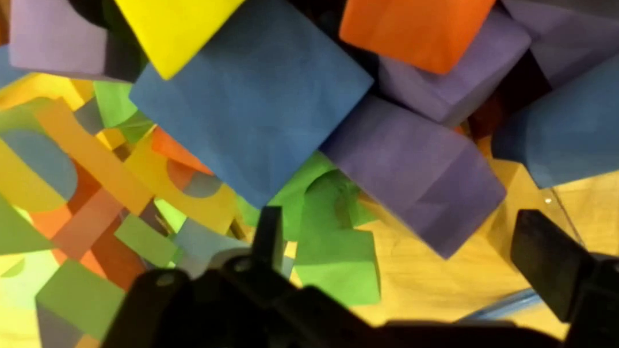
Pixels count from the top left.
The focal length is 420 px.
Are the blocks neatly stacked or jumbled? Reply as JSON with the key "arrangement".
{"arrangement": "jumbled"}

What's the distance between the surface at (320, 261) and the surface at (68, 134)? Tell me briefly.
Close to 0.135 m.

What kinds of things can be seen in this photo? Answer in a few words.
Colourful toy blocks, black gripper parts, a yellowish wood-like surface

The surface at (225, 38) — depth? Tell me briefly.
That's 0.164 m.

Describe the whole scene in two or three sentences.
A jumble of colourful blocks in blue, purple, green, yellow and orange fills much of the view, with many smaller-looking pieces on the left. Dark gripper parts reach in from the bottom edge. A yellowish, wood-like surface shows through at the lower right.

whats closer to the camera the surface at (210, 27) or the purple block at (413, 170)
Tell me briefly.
The closer one is the surface at (210, 27).

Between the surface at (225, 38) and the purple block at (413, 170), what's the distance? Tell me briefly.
That's roughly 0.088 m.

